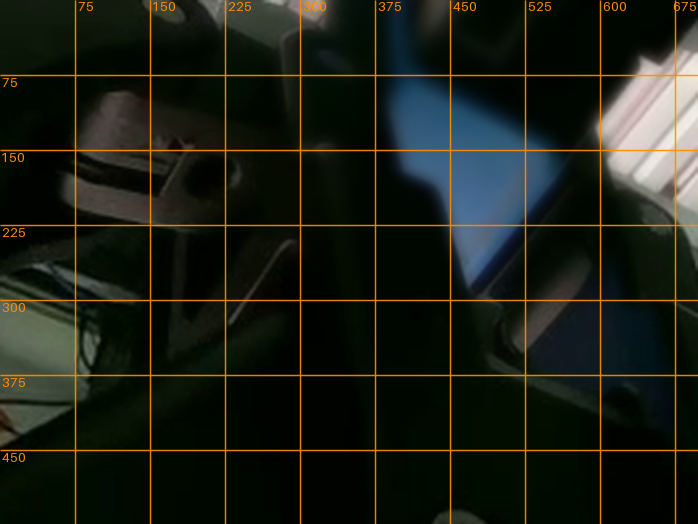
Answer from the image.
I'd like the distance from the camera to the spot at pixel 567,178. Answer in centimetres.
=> 13.4 cm.
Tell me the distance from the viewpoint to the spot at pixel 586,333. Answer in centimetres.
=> 11.6 cm.
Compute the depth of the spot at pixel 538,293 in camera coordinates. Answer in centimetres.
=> 13.1 cm.
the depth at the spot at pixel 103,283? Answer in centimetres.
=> 129.6 cm.
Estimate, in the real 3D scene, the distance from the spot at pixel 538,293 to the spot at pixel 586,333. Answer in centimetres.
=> 1.5 cm.
